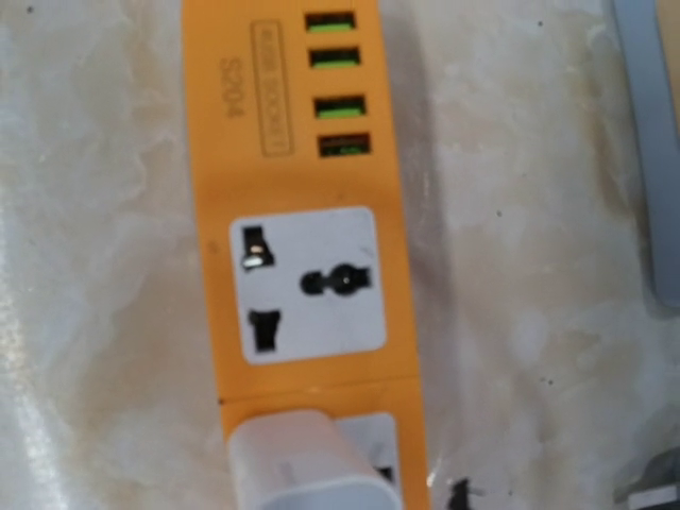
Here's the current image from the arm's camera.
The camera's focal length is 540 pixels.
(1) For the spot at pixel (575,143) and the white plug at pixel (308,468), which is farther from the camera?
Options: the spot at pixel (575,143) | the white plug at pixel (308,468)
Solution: the spot at pixel (575,143)
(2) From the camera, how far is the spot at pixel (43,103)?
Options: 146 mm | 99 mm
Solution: 146 mm
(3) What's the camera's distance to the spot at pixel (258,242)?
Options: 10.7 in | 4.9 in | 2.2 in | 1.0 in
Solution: 4.9 in
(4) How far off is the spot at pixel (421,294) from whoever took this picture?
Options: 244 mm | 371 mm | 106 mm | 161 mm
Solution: 161 mm
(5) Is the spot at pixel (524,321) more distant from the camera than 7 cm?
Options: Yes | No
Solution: Yes
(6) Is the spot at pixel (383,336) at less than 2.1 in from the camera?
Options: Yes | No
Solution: No
